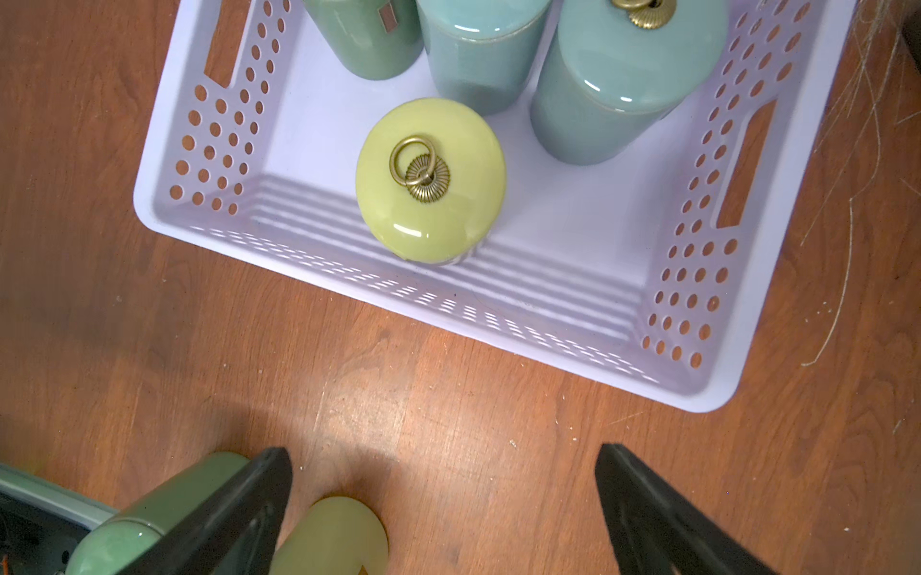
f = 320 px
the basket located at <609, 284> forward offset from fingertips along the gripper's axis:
15 centimetres
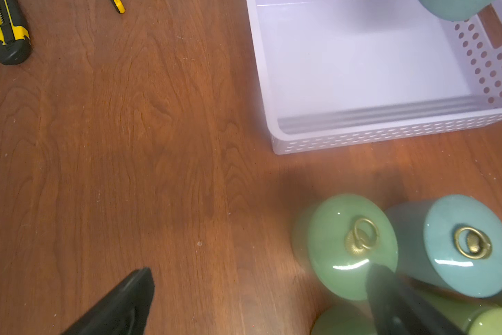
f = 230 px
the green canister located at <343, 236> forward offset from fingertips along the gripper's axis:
7 centimetres
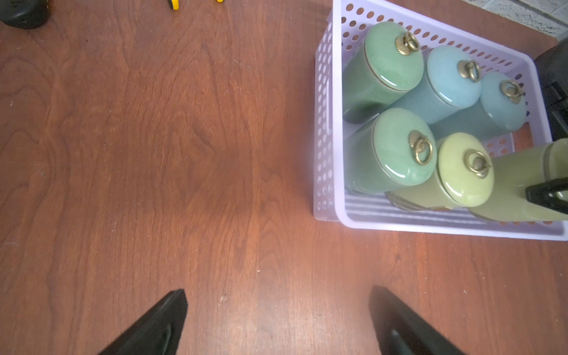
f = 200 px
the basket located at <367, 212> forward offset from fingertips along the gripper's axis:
17 centimetres
